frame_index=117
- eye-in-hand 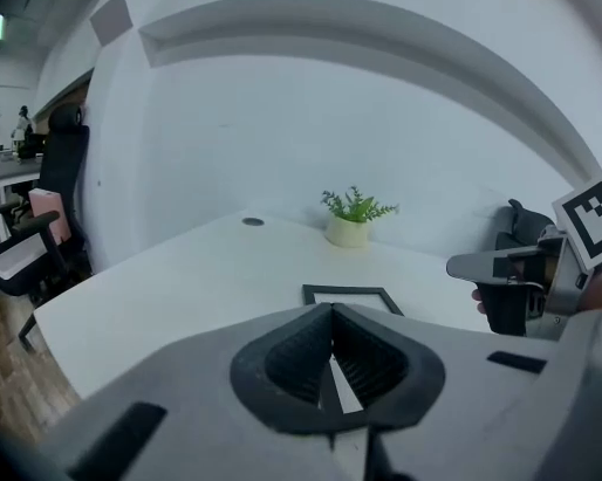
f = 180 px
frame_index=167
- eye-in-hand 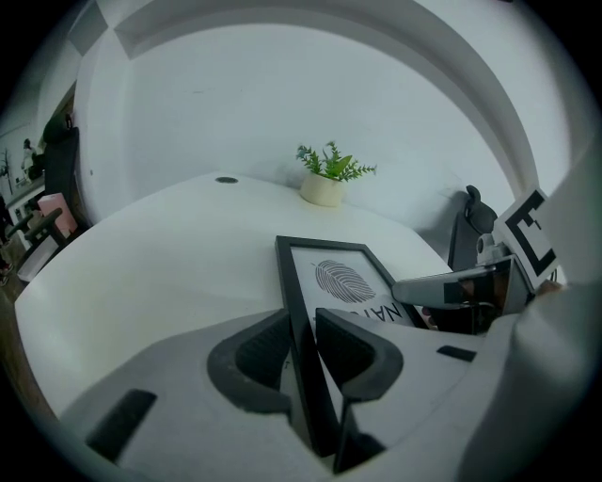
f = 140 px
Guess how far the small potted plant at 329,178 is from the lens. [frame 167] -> Its depth is about 38.8 centimetres.
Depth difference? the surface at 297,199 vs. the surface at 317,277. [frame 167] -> Approximately 23.5 centimetres.
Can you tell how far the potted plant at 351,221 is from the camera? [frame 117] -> Approximately 49.8 centimetres.
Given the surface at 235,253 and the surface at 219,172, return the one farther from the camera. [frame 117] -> The surface at 219,172 sits farther back.
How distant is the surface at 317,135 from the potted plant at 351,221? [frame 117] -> It's about 29.9 centimetres.
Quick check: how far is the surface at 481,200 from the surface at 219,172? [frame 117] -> My estimate is 100.6 centimetres.
